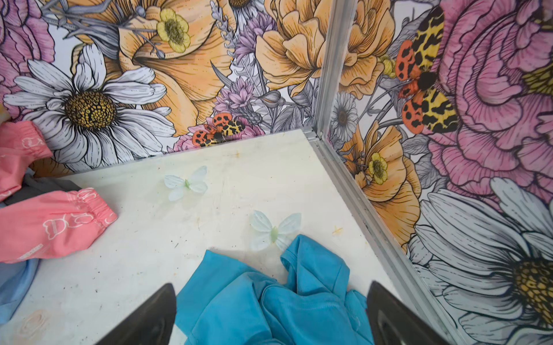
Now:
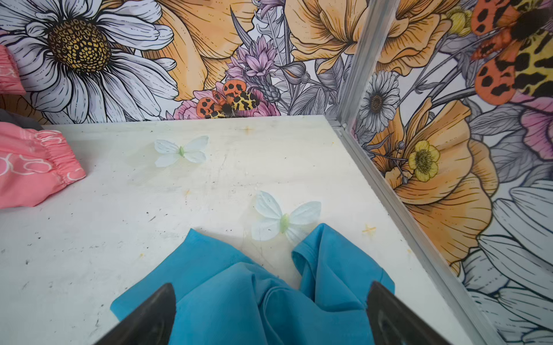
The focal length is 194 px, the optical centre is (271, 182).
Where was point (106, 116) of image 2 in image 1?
[117, 158]
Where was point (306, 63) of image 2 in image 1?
[280, 90]
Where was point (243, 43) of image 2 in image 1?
[224, 85]
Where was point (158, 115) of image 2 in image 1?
[160, 150]
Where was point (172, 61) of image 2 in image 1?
[167, 108]
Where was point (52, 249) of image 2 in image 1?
[110, 279]
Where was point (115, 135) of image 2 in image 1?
[130, 176]
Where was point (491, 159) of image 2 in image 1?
[416, 172]
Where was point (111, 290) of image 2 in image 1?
hidden
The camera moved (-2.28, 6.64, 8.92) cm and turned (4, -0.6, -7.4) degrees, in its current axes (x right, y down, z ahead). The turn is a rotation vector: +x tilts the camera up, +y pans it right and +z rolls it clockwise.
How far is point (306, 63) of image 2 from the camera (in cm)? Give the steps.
In image 1: (280, 90)
Lens distortion: small, but non-square pixels can throw off triangulation
Depth ≈ 44.0 cm
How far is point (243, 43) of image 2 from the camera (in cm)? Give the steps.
In image 1: (224, 85)
Lens distortion: small, but non-square pixels can throw off triangulation
Depth ≈ 39.6 cm
